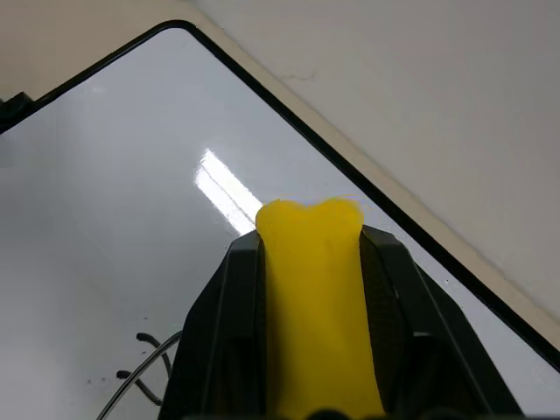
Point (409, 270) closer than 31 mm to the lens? No.
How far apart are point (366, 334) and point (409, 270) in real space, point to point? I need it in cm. 2.1 cm.
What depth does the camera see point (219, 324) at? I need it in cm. 6.3 cm.
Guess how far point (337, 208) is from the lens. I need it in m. 0.104 m.
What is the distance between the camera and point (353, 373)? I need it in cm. 8.0 cm.
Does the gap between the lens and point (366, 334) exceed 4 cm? Yes.
